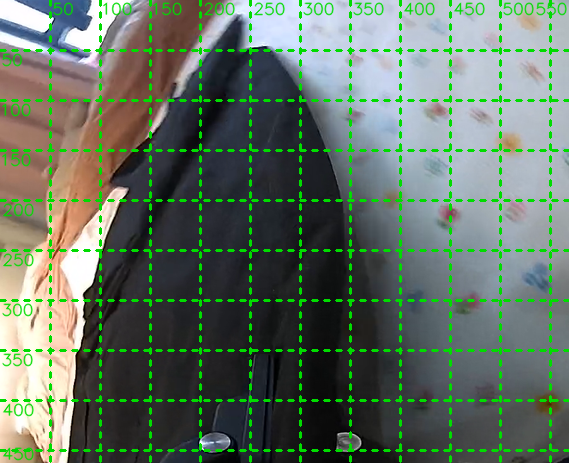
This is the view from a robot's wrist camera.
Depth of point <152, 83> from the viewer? about 896mm
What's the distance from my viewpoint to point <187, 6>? about 832mm
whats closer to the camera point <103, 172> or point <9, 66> point <103, 172>
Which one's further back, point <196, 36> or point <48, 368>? point <48, 368>
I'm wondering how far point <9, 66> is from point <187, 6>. about 1148mm
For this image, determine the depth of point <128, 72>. about 882mm
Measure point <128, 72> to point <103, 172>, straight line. about 278mm
